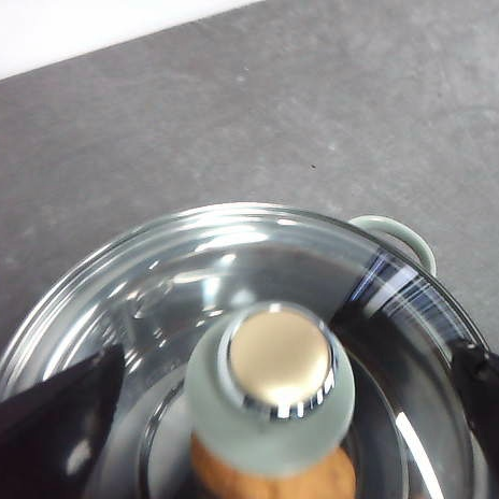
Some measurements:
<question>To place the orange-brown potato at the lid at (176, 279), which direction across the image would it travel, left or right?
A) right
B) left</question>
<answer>B</answer>
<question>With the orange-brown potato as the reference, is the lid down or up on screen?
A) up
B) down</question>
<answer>A</answer>
